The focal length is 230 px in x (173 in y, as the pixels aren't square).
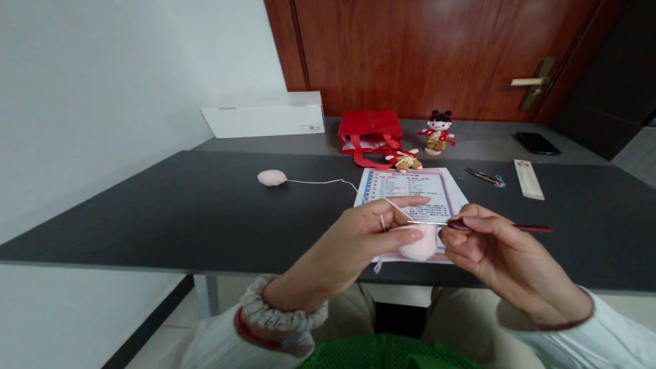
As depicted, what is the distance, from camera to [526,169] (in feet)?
1.587

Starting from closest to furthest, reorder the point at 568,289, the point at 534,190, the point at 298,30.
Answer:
the point at 568,289, the point at 534,190, the point at 298,30

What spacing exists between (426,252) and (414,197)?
0.208 ft

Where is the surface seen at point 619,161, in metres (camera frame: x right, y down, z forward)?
(0.832, -0.078, 0.485)

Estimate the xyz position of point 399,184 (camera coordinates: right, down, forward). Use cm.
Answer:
(16.0, 0.0, 49.6)

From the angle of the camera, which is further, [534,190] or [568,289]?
[534,190]

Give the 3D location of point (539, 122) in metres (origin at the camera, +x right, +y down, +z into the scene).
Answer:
(0.852, -0.328, 0.739)

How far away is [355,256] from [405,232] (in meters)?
0.047

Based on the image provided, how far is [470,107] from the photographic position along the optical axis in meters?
0.786

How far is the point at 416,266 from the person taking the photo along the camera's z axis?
12.49 inches

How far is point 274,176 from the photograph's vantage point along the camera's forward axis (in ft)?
1.735

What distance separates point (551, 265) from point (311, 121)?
0.743m

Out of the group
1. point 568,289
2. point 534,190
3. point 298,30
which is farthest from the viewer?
point 298,30

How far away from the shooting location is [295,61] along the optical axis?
32.28 inches

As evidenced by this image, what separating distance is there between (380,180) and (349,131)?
22.2cm

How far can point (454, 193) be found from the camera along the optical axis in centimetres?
45.1

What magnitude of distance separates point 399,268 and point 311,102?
702 millimetres

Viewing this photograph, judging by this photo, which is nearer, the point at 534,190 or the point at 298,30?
the point at 534,190

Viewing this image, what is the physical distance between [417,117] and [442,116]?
40.2 cm

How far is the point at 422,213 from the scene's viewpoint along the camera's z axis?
0.413 meters

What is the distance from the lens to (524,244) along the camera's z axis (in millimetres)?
155

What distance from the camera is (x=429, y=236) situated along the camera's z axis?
0.639ft
